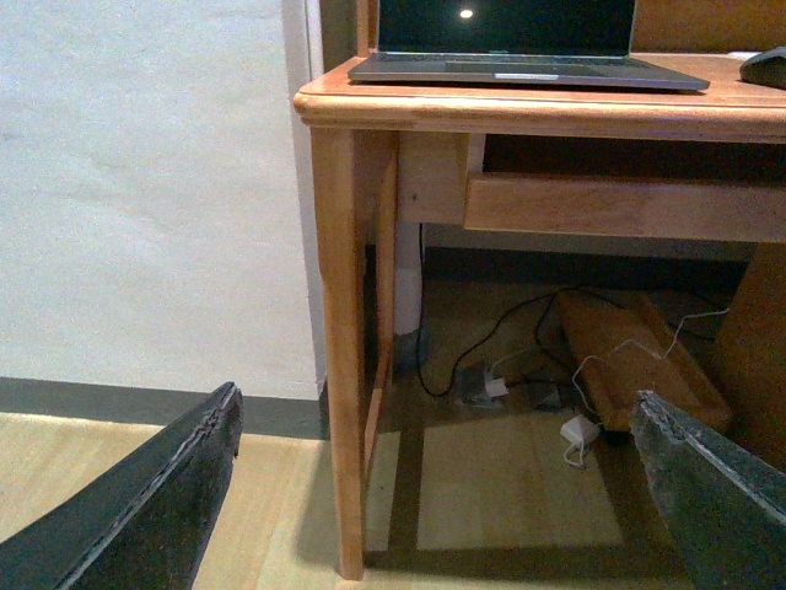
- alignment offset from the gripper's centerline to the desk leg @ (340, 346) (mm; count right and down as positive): (-64, 234)
